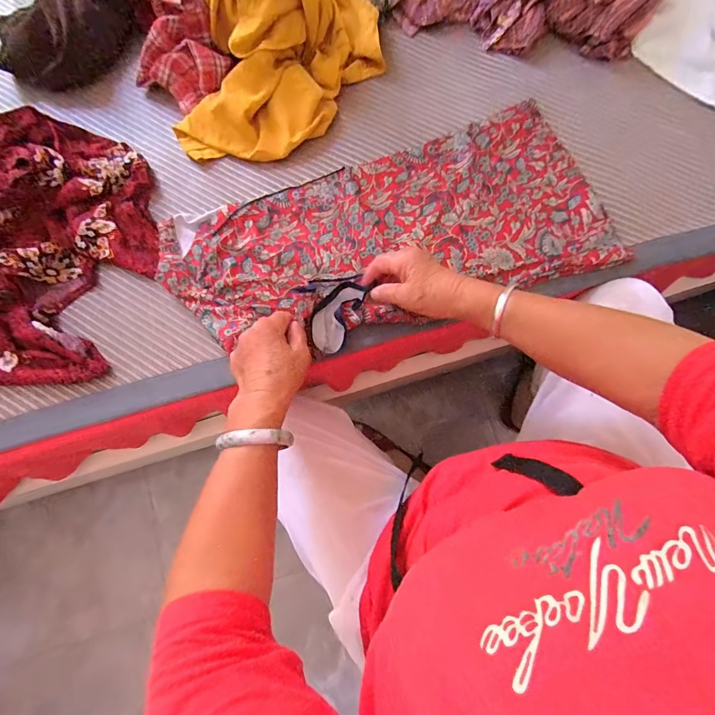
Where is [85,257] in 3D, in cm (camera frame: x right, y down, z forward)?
(-35.5, -13.0, 48.7)

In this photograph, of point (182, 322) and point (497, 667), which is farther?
point (182, 322)

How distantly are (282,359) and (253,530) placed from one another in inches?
6.25

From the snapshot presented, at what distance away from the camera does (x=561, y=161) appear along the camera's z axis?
20.55 inches

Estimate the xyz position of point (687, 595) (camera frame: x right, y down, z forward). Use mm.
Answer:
(165, 119, 187)

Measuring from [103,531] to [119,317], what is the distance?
584 millimetres

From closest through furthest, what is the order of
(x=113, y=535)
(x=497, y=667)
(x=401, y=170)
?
(x=497, y=667)
(x=401, y=170)
(x=113, y=535)

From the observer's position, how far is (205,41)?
0.530 m

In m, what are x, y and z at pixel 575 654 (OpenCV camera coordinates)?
(0.106, 0.145, 0.182)

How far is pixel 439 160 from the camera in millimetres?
525

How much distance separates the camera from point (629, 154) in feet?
1.979

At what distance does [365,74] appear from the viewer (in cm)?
55.2

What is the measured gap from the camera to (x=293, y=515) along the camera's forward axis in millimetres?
466

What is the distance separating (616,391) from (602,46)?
54.6cm

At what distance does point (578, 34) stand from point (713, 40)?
0.635 feet

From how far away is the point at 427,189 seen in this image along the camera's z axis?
51.6 cm

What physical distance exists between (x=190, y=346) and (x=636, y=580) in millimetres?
478

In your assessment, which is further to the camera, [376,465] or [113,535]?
[113,535]

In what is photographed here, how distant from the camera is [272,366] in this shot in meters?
0.376

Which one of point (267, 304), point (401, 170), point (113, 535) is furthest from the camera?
point (113, 535)

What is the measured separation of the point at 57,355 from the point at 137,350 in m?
0.085

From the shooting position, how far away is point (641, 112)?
1.868 feet
